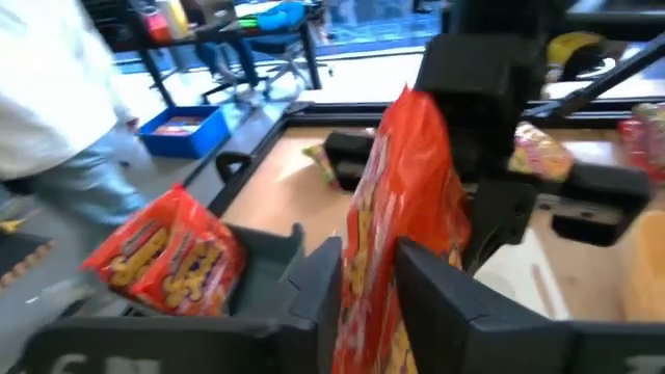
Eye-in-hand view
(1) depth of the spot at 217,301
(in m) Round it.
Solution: 0.36 m or so.
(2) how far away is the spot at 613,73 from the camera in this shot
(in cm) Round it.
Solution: Looks like 49 cm.
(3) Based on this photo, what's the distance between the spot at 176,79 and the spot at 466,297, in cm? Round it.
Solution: 420 cm or so.
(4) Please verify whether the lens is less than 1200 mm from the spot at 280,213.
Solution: yes
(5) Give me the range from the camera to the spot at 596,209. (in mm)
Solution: Looks like 180 mm.
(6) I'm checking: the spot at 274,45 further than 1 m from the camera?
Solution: yes
